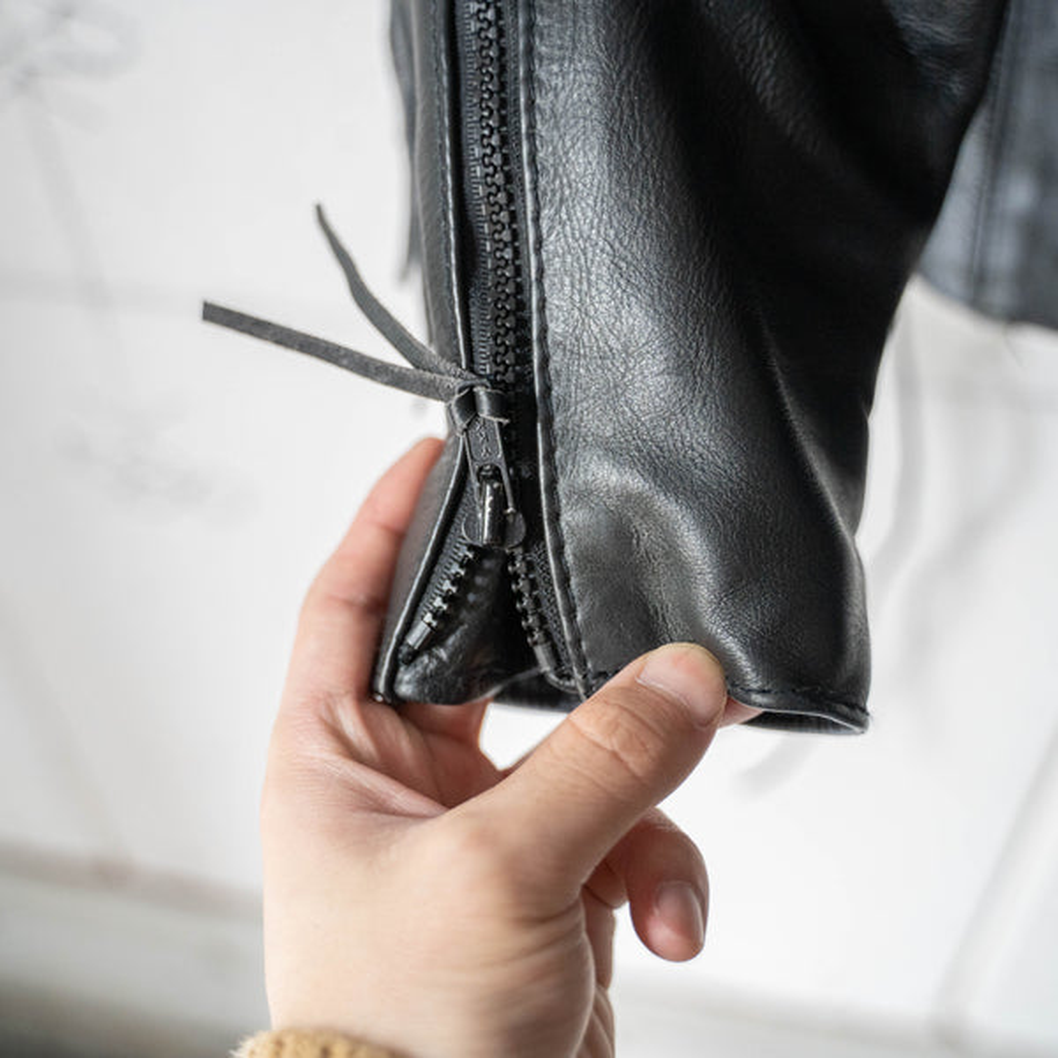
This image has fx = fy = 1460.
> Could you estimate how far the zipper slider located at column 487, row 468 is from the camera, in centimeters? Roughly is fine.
The depth is 34 cm.
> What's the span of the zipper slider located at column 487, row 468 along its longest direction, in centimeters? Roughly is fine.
That's around 4 cm.
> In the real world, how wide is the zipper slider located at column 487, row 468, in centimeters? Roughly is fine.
1 cm
